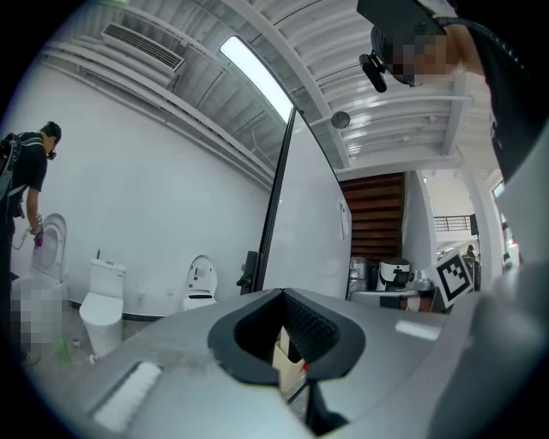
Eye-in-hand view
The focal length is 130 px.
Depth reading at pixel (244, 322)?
0.061 metres.
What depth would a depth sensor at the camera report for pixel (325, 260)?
0.555 metres.
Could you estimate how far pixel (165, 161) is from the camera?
1.297 metres.
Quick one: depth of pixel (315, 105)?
1.177 metres.
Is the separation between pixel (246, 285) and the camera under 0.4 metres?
Yes.
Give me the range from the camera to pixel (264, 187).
2.780 metres.
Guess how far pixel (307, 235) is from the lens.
0.415 metres.
